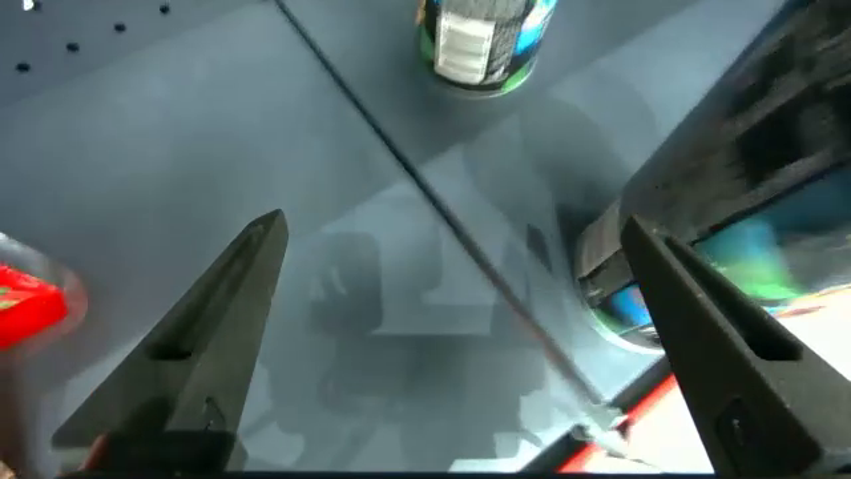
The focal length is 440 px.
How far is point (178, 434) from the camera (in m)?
0.065
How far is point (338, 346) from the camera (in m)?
0.187
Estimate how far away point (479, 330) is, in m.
0.192
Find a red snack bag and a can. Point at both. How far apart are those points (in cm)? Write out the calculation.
Red snack bag: pixel (33, 308), depth: about 18.2 cm
Can: pixel (480, 33), depth: about 20.0 cm
Offset across the image: about 22.4 cm
Depth offset = 20.0 - 18.2 = 1.8 cm
Straight-line distance = sqrt(offset across the image^2 + depth offset^2) = sqrt(22.4^2 + 1.8^2) = 22.5 cm
